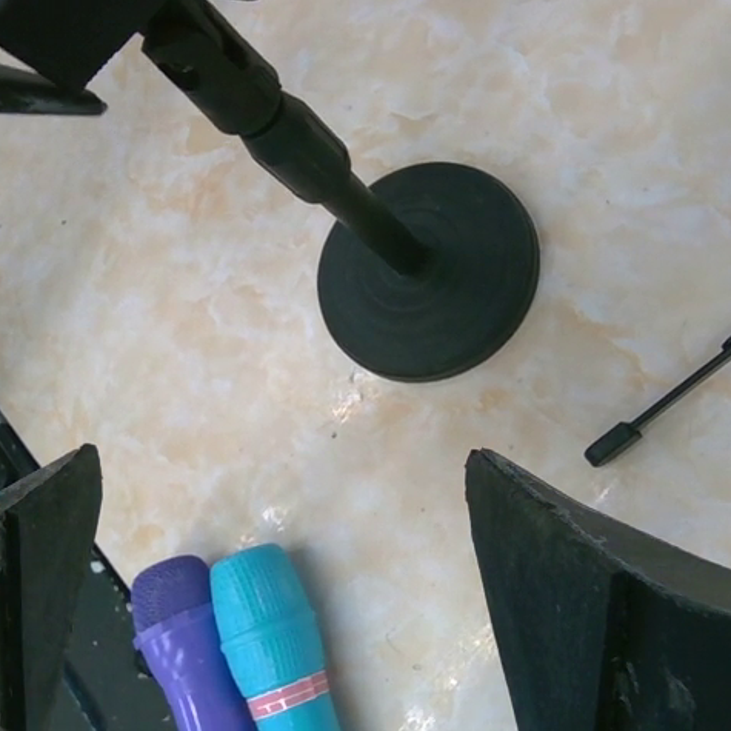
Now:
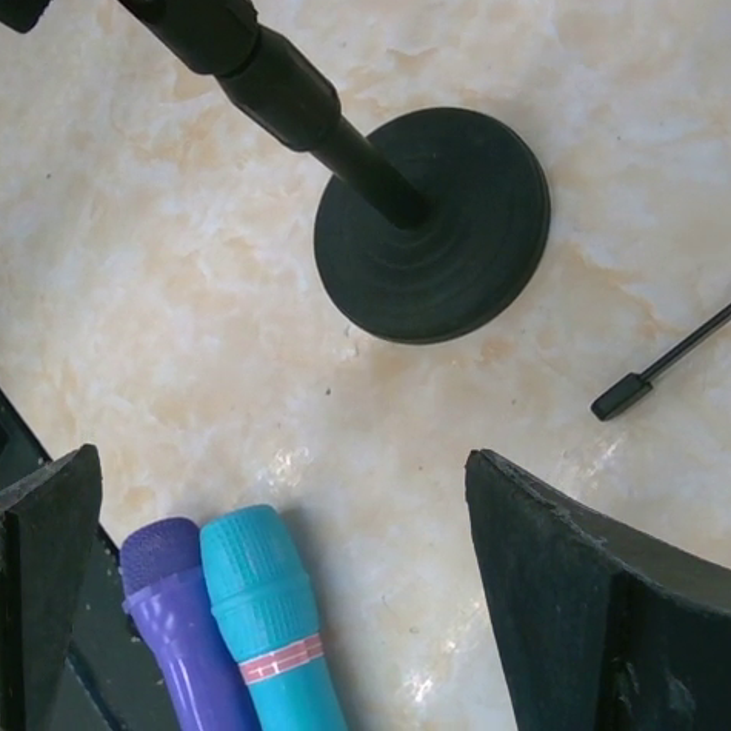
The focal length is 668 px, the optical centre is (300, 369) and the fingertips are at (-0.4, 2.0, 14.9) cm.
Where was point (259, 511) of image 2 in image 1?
[267, 550]
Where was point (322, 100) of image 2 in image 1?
[332, 157]
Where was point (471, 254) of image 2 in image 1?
[466, 300]
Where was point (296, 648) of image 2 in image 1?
[303, 685]
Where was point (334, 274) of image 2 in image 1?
[337, 314]
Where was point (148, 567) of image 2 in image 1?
[159, 604]
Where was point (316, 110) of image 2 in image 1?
[327, 166]
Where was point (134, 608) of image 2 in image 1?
[145, 645]
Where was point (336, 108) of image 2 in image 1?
[346, 164]
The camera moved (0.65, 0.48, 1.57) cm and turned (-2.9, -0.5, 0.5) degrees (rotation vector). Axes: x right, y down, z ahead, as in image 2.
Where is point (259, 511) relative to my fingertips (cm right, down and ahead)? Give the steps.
Match in image 1: (267, 550)
Lens distortion: small
Without the rotation = (267, 550) rotated by (2.9, 0.5, -0.5) degrees = (275, 514)
Parallax in x = 275 - 259 = 16 px
Pixels from centre = 275 - 300 = -25 px
Depth = (focal length * move right - pixels from centre * move ahead) / parallax = (668 * 0.65 - (-25) * 1.57) / 16 = (434.2 - (-39.25)) / 16 = 473.45 / 16 = 29.6 cm
Right of the camera = (x - centre x) * depth / focal length = (259 - 300) * 29.6 / 668 = -1.8 cm
Down from the camera = (y - centre y) * depth / focal length = (511 - 369) * 29.6 / 668 = 6.3 cm
Offset = (right, down, depth) - fingertips = (-1.8, 6.3, 29.6) - (-0.4, 2.0, 14.9) = (-1.4, 4.3, 14.7) cm
Would the fingertips close on that exact spot? no
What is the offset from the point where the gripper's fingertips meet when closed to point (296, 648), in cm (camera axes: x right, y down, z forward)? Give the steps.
Match in image 1: (303, 685)
Lens distortion: small
Without the rotation = (303, 685) rotated by (2.9, 0.5, -0.5) degrees = (311, 645)
Parallax in x = 311 - 296 = 15 px
Pixels from centre = 311 - 300 = 11 px
Depth = (focal length * move right - pixels from centre * move ahead) / parallax = (668 * 0.65 - 11 * 1.57) / 15 = (434.2 - 17.27) / 15 = 416.93 / 15 = 27.8 cm
Right of the camera = (x - centre x) * depth / focal length = (296 - 300) * 27.8 / 668 = -0.2 cm
Down from the camera = (y - centre y) * depth / focal length = (648 - 369) * 27.8 / 668 = 11.6 cm
Offset = (right, down, depth) - fingertips = (-0.2, 11.6, 27.8) - (-0.4, 2.0, 14.9) = (0.2, 9.6, 12.9) cm
Would the fingertips close on that exact spot? no
